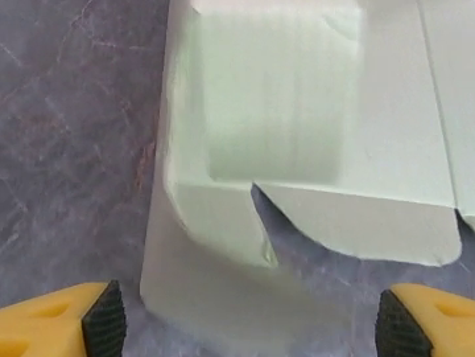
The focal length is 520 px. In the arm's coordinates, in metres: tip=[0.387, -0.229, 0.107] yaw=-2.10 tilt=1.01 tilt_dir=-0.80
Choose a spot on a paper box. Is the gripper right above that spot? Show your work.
Paper box: at (277, 61)
Where the gripper would land: (145, 350)
Offset right in the picture ≈ 0.002 m
Offset up in the picture ≈ 0.048 m
Picture right, in the arm's axes = (cos(yaw), sin(yaw)) = (cos(-2.10), sin(-2.10)) = (-0.505, -0.863)
Picture up, in the arm's axes = (-sin(yaw), cos(yaw)) = (0.863, -0.505)
Move = offset right · picture right + offset up · picture up = 0.002 · (-0.505, -0.863) + 0.048 · (0.863, -0.505) = (0.040, -0.026) m
Goal = tip + move = (0.387, -0.229) + (0.040, -0.026) = (0.427, -0.255) m
Length of the move = √(0.040² + (-0.026)²) = 0.048 m
Lined up (within 0.02 m)? 0.048 ≥ 0.02, so no
